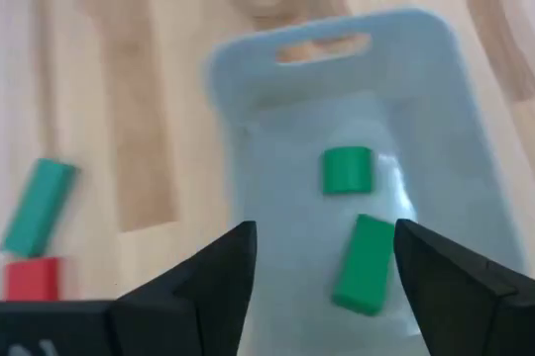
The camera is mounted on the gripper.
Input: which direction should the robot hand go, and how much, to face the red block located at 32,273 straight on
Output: Left: 19.6 cm / down: 8.5 cm.
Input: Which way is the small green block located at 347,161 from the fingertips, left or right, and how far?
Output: Right: 2.4 cm.
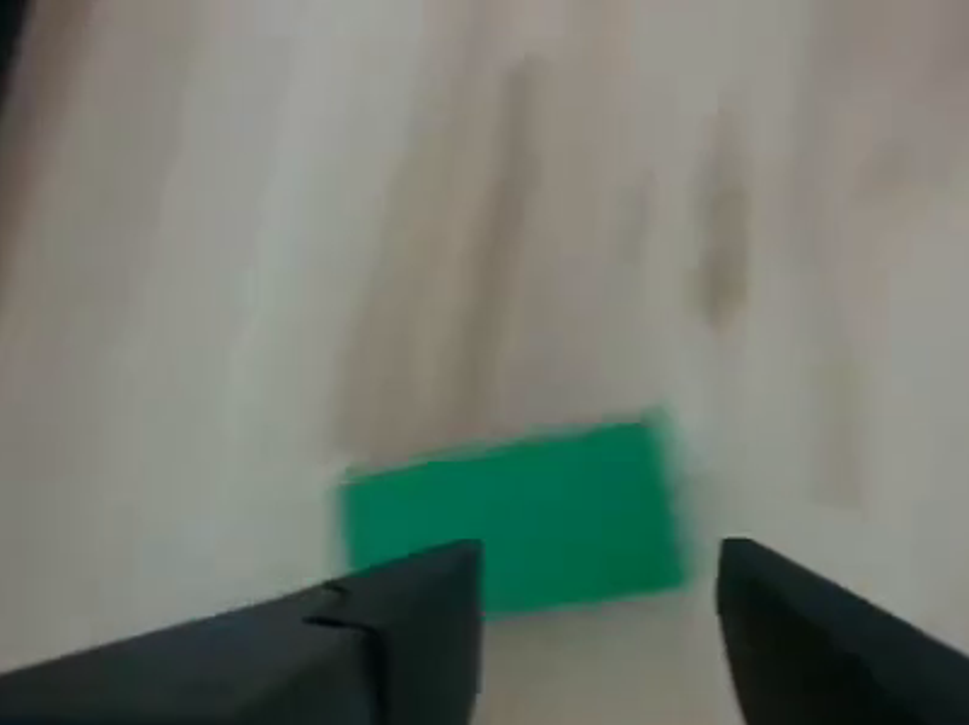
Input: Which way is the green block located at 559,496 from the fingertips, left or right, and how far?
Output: Left: 0.6 cm.
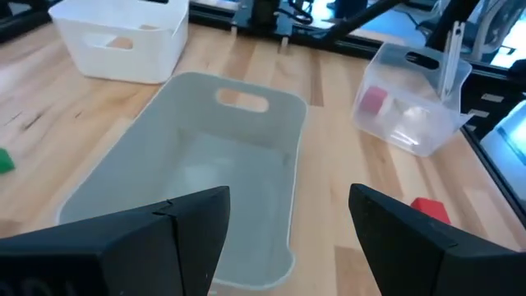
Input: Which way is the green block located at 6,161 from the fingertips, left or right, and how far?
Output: Left: 25.6 cm.
